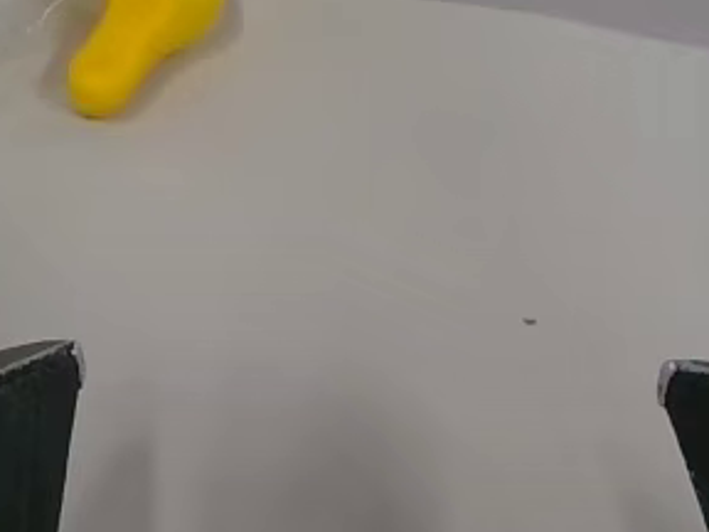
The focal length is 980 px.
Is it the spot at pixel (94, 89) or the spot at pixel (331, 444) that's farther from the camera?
The spot at pixel (94, 89).

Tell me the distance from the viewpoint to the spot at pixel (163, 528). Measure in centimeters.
12.1 cm.

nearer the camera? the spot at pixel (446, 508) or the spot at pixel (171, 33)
The spot at pixel (446, 508).

